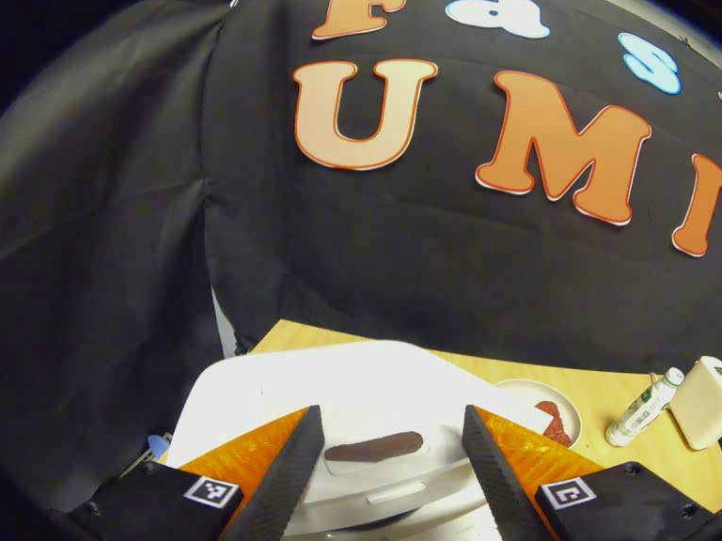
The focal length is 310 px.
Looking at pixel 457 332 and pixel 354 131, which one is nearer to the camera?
pixel 354 131

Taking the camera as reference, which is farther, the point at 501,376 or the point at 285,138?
the point at 285,138

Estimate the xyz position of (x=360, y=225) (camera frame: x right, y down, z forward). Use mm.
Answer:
(-2, -113, 660)

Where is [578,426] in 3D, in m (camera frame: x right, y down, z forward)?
(0.359, 0.293, 0.337)

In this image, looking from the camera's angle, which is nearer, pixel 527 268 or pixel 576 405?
pixel 576 405

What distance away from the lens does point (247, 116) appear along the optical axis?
25.50 inches

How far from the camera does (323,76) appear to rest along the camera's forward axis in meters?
0.550

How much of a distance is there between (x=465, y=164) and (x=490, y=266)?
0.245 meters

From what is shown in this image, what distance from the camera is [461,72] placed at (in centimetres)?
45.9

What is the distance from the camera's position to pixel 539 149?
0.468m

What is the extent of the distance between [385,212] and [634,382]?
29.29 inches

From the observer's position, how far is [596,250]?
1.606 ft

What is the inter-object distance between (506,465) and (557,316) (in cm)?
62.6

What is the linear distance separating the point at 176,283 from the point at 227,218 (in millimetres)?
246

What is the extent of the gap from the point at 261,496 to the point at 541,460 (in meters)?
0.104

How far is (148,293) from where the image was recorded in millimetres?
622

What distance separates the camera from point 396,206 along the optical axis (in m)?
0.616

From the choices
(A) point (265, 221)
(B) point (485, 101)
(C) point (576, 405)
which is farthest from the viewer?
(A) point (265, 221)

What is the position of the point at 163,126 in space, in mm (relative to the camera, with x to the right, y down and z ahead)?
(-505, -419, 549)

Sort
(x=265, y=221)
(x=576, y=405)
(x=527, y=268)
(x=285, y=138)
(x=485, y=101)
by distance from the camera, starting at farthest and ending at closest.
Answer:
(x=265, y=221) > (x=285, y=138) > (x=527, y=268) > (x=485, y=101) > (x=576, y=405)

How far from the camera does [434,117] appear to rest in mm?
518

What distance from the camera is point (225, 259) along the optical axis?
2.686ft

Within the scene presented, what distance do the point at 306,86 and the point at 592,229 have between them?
2.372ft
